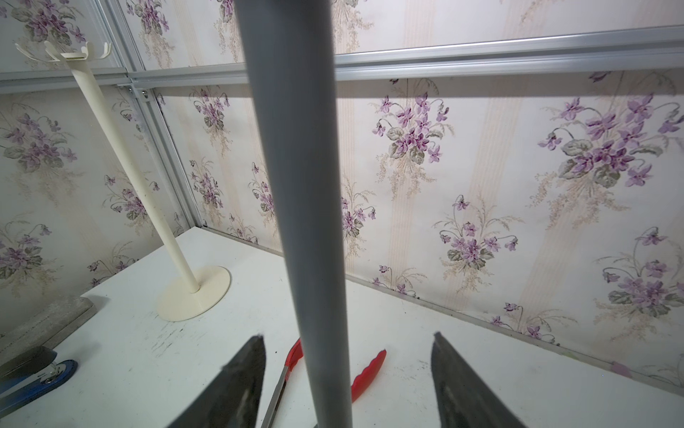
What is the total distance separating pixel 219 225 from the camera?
725 millimetres

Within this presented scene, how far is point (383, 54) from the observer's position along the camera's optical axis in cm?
31.5

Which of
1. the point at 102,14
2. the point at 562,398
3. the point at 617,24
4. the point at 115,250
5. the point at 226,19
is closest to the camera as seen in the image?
the point at 617,24

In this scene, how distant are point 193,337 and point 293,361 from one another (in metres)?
0.197

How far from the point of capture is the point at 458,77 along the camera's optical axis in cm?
34.0

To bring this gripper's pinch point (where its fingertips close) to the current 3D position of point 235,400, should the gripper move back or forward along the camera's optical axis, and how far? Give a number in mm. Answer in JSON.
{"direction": "back", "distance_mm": 21}

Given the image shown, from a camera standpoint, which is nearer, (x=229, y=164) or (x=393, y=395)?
(x=393, y=395)

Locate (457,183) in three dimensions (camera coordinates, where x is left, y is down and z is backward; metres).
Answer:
(-0.187, -0.045, -0.396)

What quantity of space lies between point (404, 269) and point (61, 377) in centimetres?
59.5

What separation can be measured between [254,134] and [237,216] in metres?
0.245

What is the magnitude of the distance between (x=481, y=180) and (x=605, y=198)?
0.483 ft

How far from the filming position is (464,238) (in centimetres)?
42.9

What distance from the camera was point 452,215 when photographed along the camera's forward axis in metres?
0.421

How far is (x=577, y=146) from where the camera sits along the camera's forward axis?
0.312 meters

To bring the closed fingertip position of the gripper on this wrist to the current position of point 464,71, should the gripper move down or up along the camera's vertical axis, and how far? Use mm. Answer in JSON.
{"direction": "up", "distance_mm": 207}

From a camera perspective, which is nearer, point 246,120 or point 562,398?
point 562,398

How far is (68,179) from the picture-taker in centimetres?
51.5

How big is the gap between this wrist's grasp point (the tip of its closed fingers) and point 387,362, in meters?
0.332

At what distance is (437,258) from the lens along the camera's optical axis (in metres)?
0.465

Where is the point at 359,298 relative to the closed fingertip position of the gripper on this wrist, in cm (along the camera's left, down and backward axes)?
(-3.0, 10.9, -38.4)

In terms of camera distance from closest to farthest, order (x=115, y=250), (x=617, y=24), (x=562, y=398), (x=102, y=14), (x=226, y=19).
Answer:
(x=617, y=24)
(x=562, y=398)
(x=226, y=19)
(x=102, y=14)
(x=115, y=250)

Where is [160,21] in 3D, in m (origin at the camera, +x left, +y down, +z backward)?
(0.377, -0.365, -0.490)

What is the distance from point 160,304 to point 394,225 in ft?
1.631

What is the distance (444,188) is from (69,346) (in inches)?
27.76

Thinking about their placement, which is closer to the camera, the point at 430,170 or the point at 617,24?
the point at 617,24

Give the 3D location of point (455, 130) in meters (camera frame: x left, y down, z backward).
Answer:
(-0.171, -0.117, -0.368)

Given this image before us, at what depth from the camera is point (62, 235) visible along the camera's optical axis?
1.709ft
